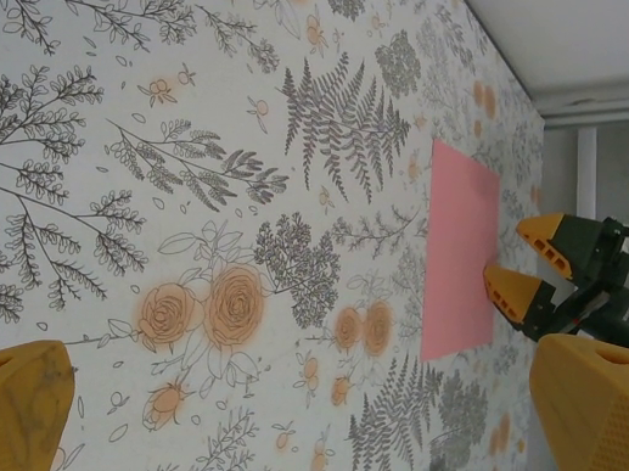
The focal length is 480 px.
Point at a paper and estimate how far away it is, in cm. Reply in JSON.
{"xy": [464, 189], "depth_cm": 48.6}
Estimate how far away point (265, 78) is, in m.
0.259
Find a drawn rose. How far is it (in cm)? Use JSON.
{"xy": [235, 304], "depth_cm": 24.0}
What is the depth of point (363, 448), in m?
0.331
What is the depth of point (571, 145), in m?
0.777
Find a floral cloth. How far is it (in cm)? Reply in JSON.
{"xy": [180, 97], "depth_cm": 21.6}
